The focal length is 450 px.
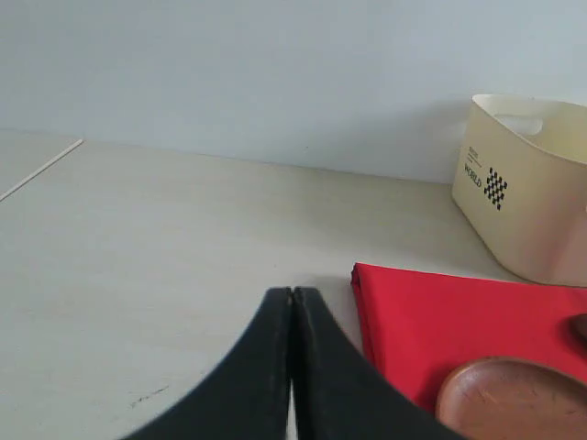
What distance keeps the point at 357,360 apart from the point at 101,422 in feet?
0.84

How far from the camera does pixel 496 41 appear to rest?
55.9 centimetres

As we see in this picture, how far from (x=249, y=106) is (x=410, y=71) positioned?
21.6 centimetres

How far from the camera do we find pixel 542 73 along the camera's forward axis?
22.67 inches

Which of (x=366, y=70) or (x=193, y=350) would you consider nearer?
(x=193, y=350)

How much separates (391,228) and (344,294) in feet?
0.48

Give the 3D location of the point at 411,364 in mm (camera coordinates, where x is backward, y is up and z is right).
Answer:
(-322, -117, 85)

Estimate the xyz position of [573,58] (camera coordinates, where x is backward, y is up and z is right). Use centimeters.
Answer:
(-56.4, 17.5, 34.9)

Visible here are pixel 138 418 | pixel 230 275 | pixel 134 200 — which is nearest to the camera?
pixel 138 418

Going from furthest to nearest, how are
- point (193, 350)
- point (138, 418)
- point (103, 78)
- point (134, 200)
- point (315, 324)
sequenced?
point (103, 78) → point (134, 200) → point (193, 350) → point (138, 418) → point (315, 324)

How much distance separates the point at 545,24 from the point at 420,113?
173 mm

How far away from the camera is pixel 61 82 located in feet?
2.03

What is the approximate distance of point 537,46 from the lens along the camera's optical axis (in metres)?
0.56

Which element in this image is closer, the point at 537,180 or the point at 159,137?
the point at 537,180

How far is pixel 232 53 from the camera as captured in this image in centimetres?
58.6

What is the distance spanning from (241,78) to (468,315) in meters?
0.40

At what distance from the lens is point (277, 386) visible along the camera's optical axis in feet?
0.24

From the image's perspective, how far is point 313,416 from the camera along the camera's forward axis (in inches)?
2.62

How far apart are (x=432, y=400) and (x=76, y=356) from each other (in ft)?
0.80

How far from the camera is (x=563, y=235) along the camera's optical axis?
42.3 centimetres

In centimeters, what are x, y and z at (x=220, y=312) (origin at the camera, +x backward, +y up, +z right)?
(-37.2, -9.3, -5.9)

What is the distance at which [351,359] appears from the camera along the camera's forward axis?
8.2 cm
